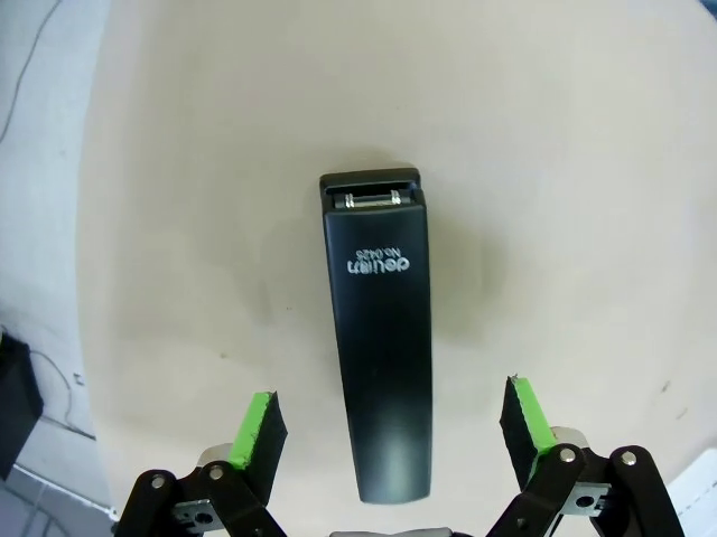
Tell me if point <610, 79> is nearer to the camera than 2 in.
No.

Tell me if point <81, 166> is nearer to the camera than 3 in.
No.

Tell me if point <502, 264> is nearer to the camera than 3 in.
No.

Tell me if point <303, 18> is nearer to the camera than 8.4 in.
Yes.

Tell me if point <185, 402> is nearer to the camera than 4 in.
No.

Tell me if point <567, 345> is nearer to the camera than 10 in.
Yes.

